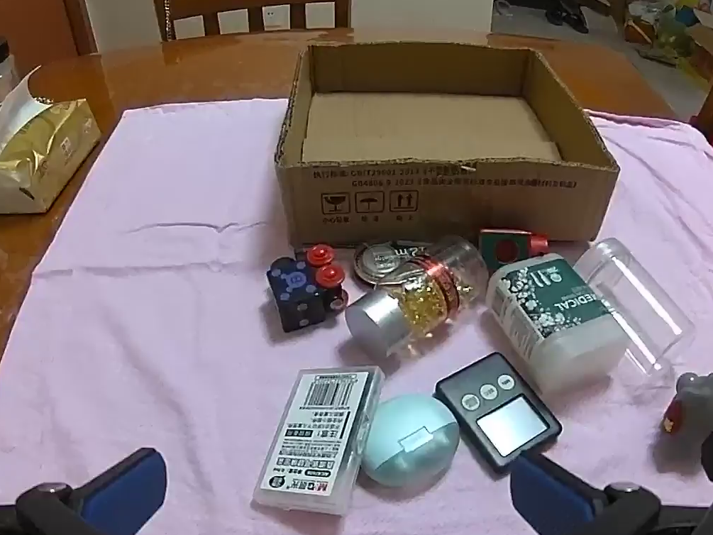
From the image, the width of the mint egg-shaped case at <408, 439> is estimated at 0.049 m.
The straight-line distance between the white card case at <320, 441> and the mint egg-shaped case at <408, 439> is 0.047 m.
